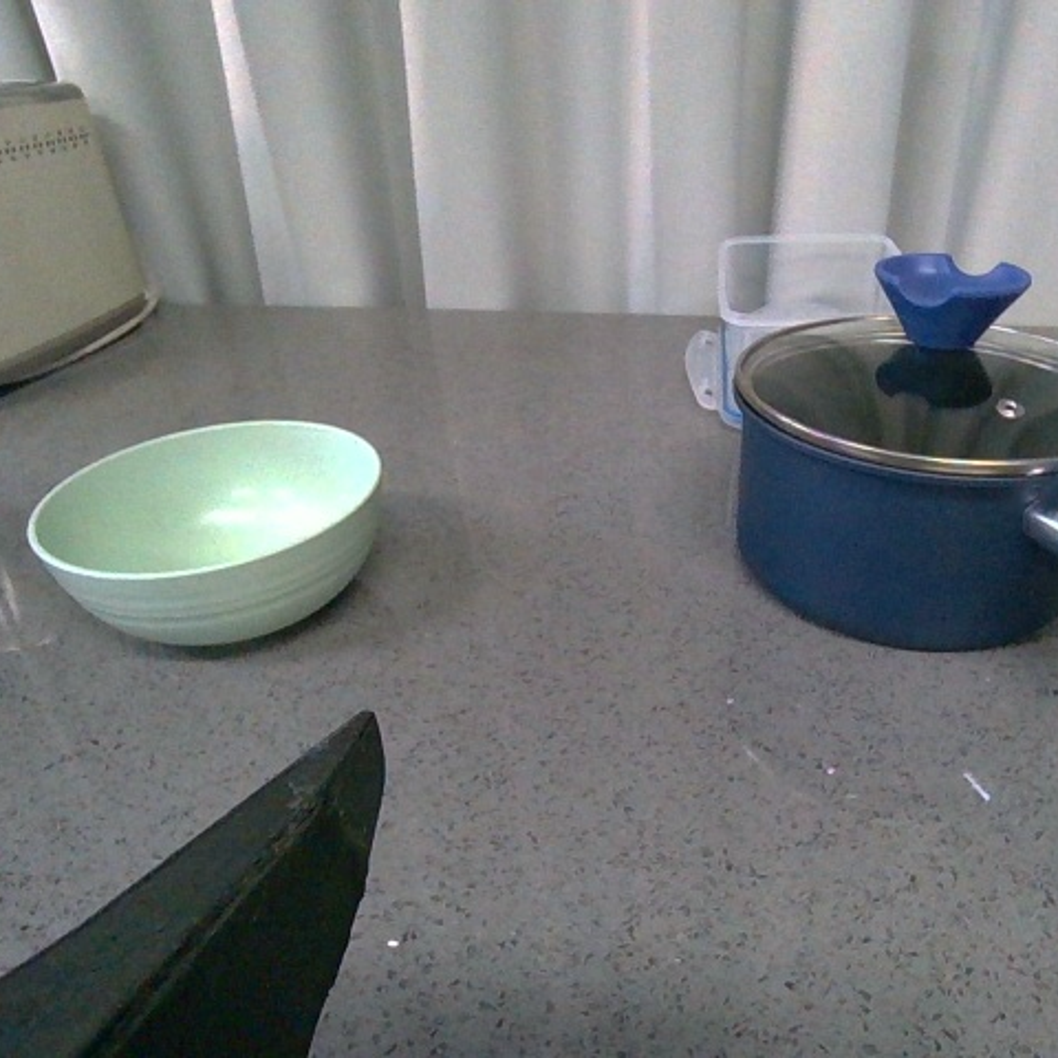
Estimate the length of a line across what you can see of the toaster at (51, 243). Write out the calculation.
True span ≈ 21.3 cm
Edge pixels: (51, 82), (51, 369)
Apparent span = 369 - 82 = 287 px
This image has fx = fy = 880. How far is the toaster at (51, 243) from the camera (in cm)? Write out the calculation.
Depth = focal length × true span / apparent span = 880 × 21.3 / 287 = 65.3 cm
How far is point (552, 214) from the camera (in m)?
0.751
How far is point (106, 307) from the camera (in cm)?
70.8
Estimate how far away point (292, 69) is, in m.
0.688
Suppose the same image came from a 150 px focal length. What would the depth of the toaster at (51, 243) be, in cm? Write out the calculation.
Depth = focal length × true span / apparent span = 150 × 21.3 / 287 = 11.1 cm
